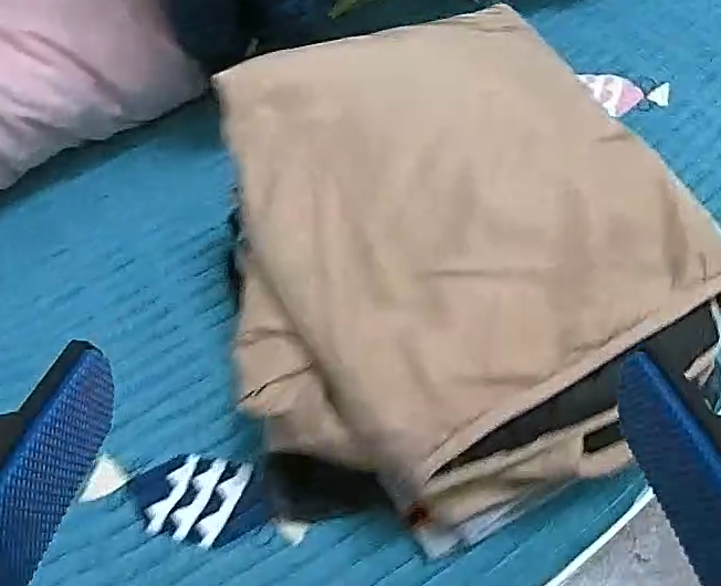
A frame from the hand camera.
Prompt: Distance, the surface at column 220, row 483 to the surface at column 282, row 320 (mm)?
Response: 133

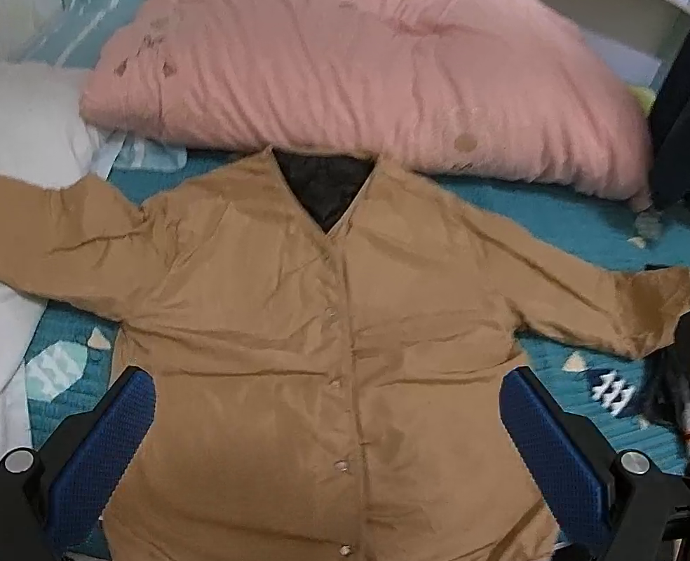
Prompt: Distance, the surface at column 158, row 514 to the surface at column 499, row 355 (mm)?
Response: 405

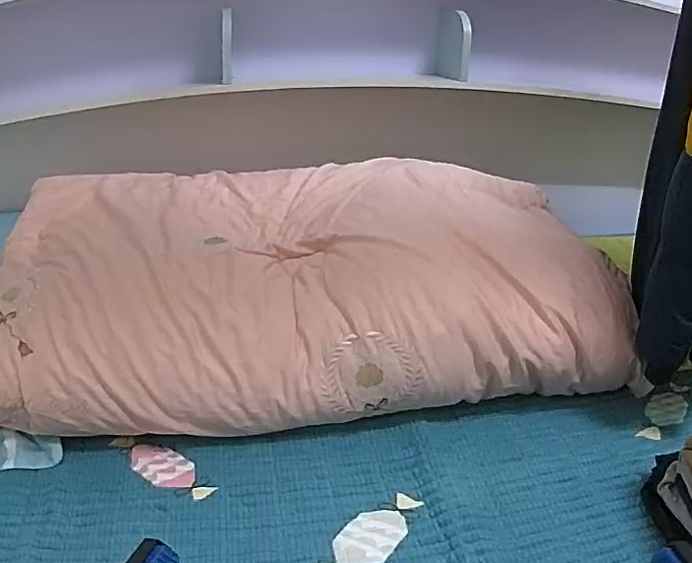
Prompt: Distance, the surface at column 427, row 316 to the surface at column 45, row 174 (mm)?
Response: 899

